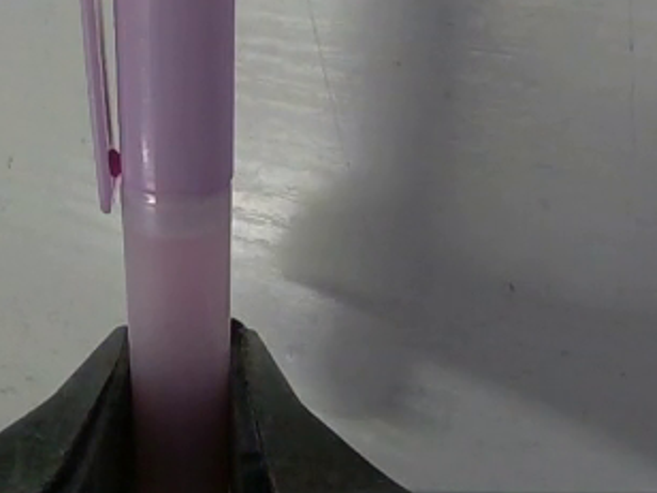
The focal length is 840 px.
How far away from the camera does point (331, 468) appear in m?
0.09

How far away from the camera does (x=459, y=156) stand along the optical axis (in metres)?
0.14

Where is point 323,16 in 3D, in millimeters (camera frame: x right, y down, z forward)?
(-1, -40, 145)

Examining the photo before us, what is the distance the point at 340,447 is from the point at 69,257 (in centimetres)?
11.3

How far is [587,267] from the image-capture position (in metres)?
0.14

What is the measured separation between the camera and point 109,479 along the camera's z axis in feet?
0.36

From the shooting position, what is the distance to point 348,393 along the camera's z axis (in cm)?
16.8

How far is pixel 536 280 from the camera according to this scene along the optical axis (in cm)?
14.6

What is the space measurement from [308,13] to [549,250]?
5.7cm

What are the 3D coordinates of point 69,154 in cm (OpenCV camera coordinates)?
(-5.7, -2.0, 17.8)

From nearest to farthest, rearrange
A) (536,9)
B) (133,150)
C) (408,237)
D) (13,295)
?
(133,150), (536,9), (408,237), (13,295)

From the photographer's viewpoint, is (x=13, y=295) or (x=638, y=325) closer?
(x=638, y=325)

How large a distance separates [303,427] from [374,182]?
0.06 metres

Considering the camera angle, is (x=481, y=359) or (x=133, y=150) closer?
(x=133, y=150)

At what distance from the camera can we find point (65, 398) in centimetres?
10.5

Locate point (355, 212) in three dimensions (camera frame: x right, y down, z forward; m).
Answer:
(0.004, -0.006, 0.155)

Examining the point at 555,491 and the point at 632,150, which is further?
the point at 555,491

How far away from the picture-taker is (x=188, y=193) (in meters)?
0.10

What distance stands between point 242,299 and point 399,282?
0.03 m

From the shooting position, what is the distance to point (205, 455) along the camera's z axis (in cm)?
12.4

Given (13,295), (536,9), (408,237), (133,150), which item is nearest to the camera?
(133,150)
